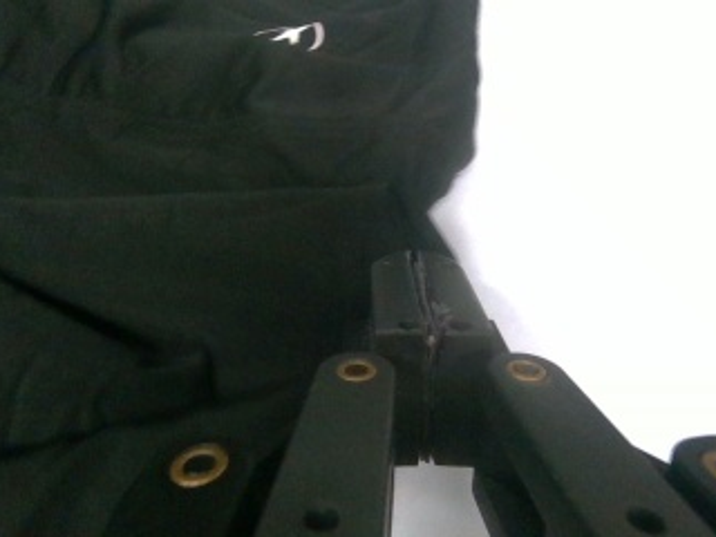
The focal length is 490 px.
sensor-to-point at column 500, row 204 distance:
6 in
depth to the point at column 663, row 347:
5 in
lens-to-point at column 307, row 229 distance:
5 in
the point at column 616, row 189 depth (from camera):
6 in
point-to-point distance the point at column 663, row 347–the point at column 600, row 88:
4 in
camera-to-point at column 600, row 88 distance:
7 in
